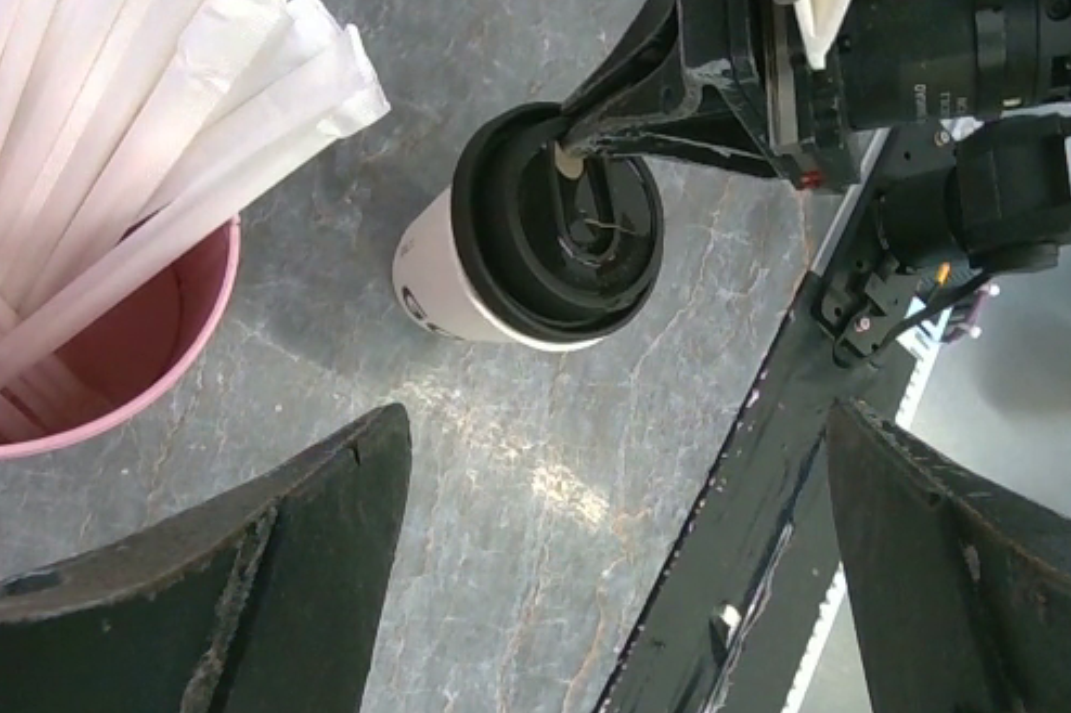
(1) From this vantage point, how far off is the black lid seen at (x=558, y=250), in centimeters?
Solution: 30
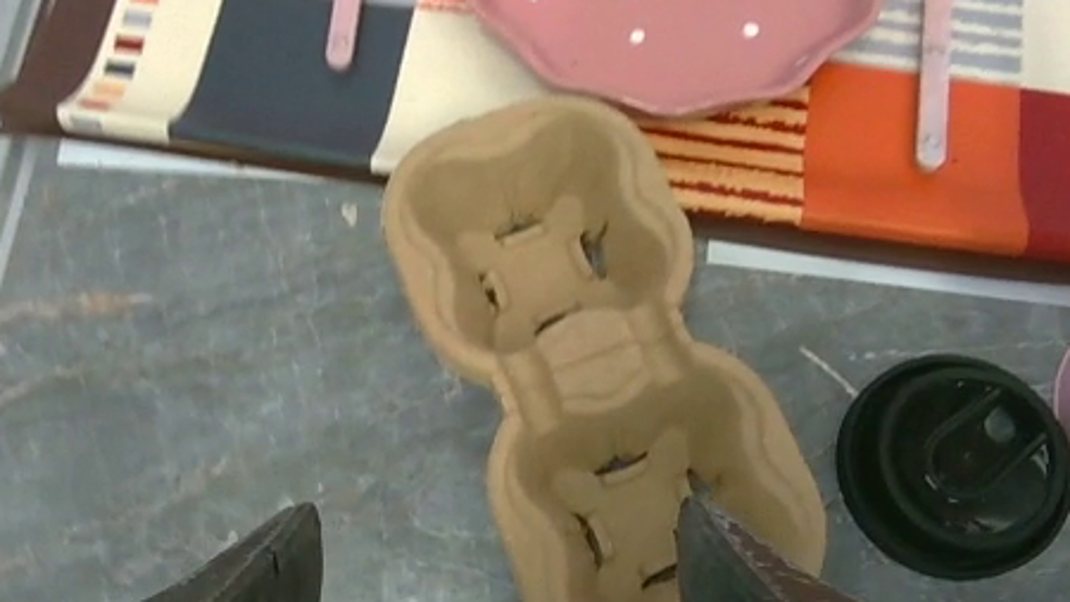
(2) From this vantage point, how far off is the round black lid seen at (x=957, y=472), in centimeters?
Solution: 35
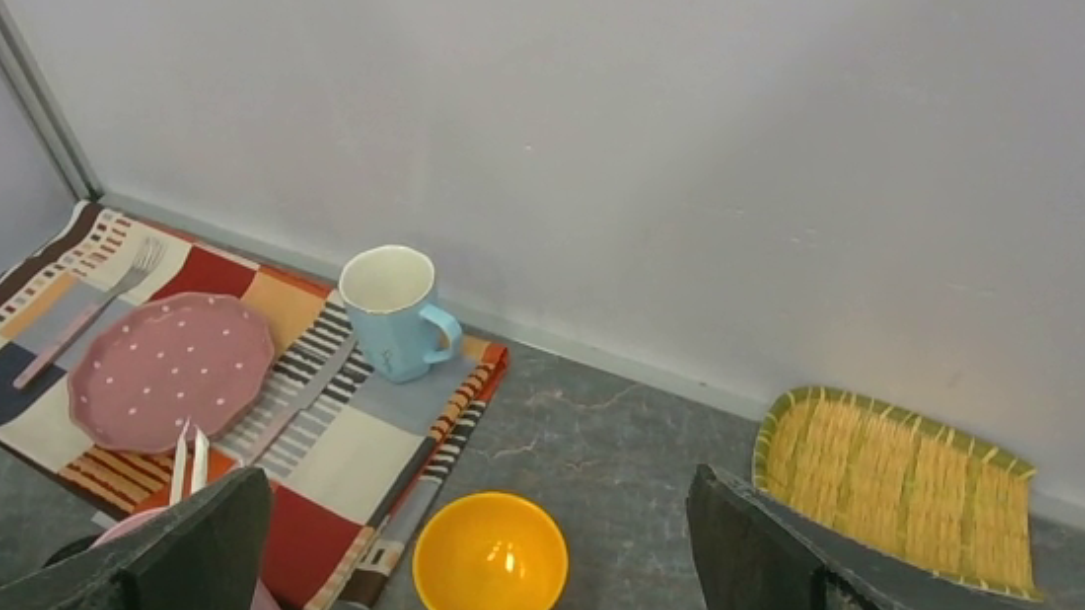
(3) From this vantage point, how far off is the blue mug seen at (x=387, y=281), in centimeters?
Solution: 68
